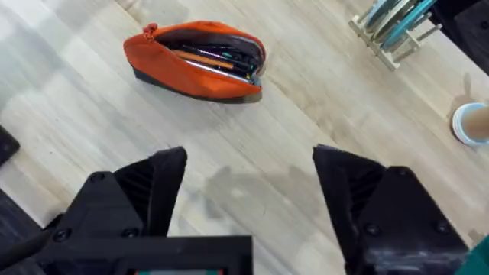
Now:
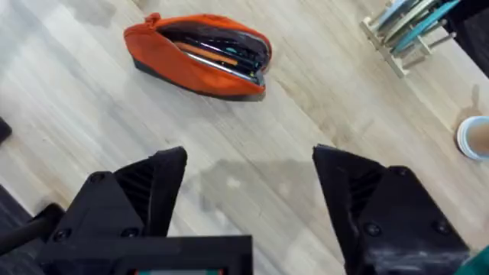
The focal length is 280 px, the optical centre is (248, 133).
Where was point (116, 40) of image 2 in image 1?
[116, 52]
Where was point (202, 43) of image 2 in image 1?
[198, 50]
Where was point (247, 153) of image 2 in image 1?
[248, 154]
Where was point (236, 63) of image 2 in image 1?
[232, 67]
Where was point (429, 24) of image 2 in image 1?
[414, 18]
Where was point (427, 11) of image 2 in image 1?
[412, 6]
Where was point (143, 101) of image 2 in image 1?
[144, 109]
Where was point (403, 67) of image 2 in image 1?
[394, 61]
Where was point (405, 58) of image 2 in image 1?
[395, 52]
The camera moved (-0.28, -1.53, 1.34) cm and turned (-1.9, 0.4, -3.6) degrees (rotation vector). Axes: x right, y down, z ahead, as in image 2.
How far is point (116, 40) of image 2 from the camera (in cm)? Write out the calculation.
Match in image 1: (116, 52)
Lens distortion: small
Without the rotation = (116, 52) rotated by (1.9, -0.4, 3.6) degrees = (118, 33)
Shift in y = 33 - 40 = -7 px, too small to triangulate
Estimated depth ~ 47.7 cm
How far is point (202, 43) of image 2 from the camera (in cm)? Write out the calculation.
Match in image 1: (198, 50)
Lens distortion: small
Without the rotation = (198, 50) rotated by (1.9, -0.4, 3.6) degrees = (201, 37)
Shift in y = 37 - 43 = -6 px, too small to triangulate
Estimated depth ~ 43.5 cm
